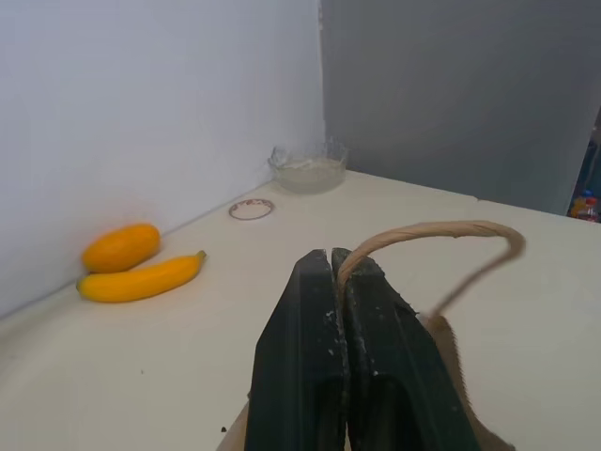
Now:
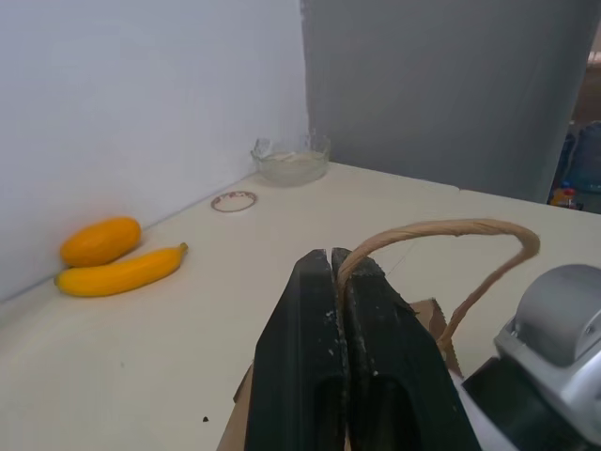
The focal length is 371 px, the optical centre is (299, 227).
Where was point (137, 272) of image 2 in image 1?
[156, 279]
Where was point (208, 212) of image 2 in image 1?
[225, 220]
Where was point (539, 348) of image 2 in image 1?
moved
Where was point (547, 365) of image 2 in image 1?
moved
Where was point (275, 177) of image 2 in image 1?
[292, 185]
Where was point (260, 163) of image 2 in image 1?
[277, 172]
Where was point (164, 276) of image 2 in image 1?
[183, 283]
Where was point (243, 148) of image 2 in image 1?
[260, 156]
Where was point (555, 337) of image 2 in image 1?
moved
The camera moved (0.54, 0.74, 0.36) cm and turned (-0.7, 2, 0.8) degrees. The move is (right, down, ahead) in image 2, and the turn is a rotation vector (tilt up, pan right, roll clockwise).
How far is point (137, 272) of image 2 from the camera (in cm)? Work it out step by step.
In image 1: (156, 279)
Lens distortion: small
Corrected for the turn = (156, 279) rotated by (0.7, -2, -0.8) degrees = (142, 277)
Parallax in x = 142 - 137 = 5 px, too small to triangulate
Depth ≈ 48.6 cm
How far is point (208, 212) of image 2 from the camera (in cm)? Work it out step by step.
In image 1: (225, 220)
Lens distortion: small
Corrected for the turn = (225, 220) rotated by (0.7, -2, -0.8) degrees = (211, 217)
Parallax in y = 217 - 212 = 5 px, too small to triangulate
Depth ≈ 67.1 cm
